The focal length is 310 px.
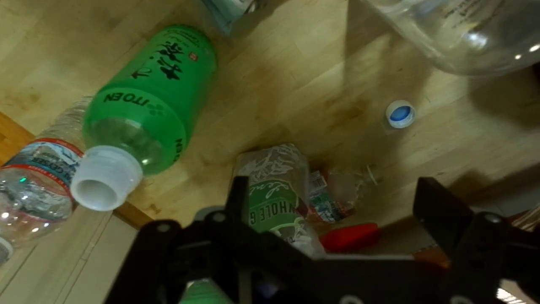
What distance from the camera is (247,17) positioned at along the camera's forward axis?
30.1cm

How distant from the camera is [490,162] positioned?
1.343 ft

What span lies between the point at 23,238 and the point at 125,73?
0.15 metres

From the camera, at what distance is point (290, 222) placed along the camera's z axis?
26.8cm

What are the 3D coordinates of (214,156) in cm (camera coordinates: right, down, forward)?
(-7.6, 0.5, 40.3)

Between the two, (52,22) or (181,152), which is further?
(52,22)

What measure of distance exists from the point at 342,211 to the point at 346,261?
30.2cm

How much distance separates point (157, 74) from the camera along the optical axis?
209 millimetres

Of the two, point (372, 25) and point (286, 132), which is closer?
point (372, 25)

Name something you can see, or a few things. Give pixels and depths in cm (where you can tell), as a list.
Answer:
- clear bottle (342, 190)
- white cap (400, 113): 36.2 cm
- larger bottle (46, 164): 24.8 cm
- green bottle (156, 93): 19.1 cm

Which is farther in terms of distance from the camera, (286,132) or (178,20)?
(286,132)

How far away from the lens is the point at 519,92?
349mm

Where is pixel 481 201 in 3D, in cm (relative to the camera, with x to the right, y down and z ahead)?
(30.5, 7.0, 45.1)

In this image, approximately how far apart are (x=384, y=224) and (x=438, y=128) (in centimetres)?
17.8

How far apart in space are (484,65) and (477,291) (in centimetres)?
11.0

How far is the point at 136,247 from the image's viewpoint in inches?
3.83

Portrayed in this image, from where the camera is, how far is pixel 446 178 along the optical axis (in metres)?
0.43

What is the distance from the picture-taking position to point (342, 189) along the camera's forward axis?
1.240ft
